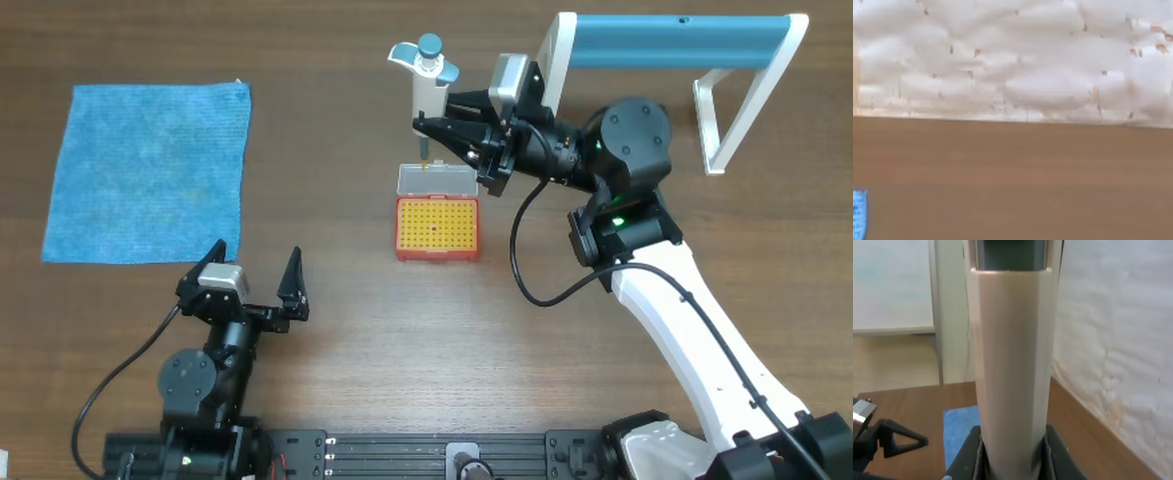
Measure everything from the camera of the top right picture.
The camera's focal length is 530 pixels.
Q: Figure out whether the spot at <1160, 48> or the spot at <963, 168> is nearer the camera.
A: The spot at <963, 168>.
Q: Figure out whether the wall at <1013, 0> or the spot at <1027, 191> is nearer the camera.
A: The spot at <1027, 191>.
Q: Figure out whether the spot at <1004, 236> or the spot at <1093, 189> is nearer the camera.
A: The spot at <1004, 236>.
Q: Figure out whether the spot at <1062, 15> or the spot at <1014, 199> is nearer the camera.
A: The spot at <1014, 199>.
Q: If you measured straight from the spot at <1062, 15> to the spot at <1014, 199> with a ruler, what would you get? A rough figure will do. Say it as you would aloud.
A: Twenty-three centimetres.
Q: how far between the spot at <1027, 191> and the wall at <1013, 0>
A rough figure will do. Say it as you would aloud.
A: Twenty-one centimetres.
